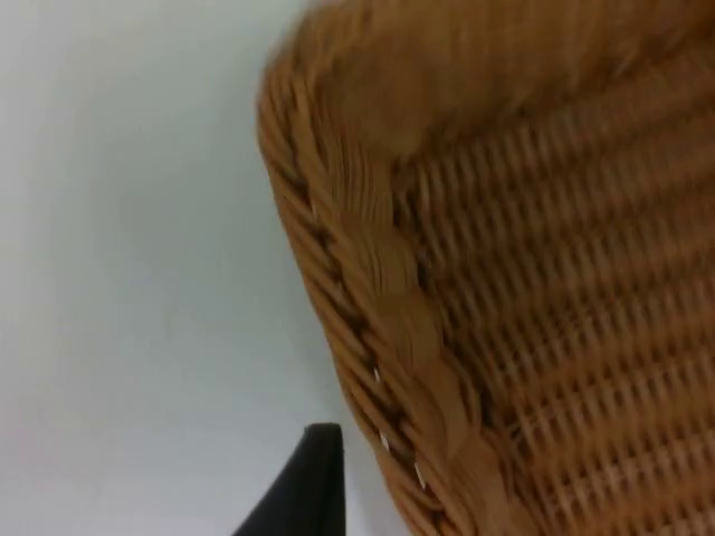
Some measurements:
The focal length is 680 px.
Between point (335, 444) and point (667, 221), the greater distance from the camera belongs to point (667, 221).
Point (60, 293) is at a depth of 0.23m.
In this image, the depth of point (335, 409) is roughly 0.22m.
